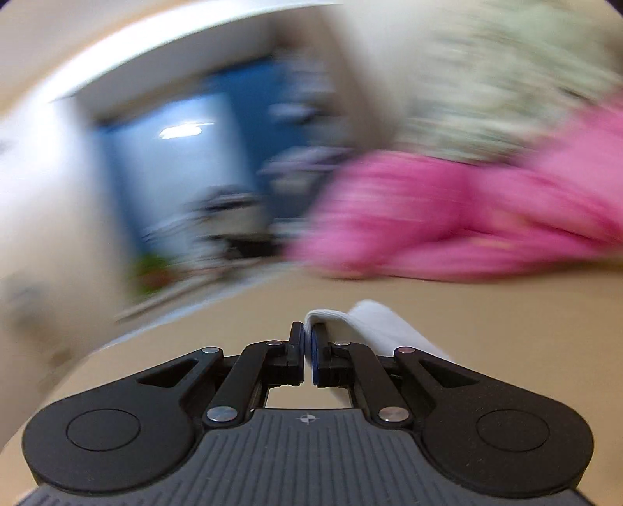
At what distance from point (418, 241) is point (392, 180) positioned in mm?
208

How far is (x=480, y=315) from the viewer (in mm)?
394

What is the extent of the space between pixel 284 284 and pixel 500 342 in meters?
0.814

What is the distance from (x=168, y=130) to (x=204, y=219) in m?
1.114

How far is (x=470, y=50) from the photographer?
2.172ft

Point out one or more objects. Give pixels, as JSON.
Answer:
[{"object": "white garment", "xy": [374, 327]}]

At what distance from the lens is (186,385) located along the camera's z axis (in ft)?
0.216

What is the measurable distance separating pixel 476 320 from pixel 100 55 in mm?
2833

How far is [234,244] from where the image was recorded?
73.90 inches

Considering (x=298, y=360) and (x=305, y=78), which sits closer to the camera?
(x=298, y=360)

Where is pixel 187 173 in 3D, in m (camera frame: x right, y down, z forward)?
(-1.107, -0.801, 2.380)

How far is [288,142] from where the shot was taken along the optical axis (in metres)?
2.443

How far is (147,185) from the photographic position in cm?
227.5

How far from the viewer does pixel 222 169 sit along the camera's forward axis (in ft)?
8.021

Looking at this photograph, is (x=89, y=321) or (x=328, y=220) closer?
(x=328, y=220)

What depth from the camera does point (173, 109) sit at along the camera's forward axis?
90.40 inches

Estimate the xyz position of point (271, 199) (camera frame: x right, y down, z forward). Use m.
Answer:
(-0.307, -0.504, 2.263)

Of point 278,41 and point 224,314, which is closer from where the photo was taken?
point 224,314
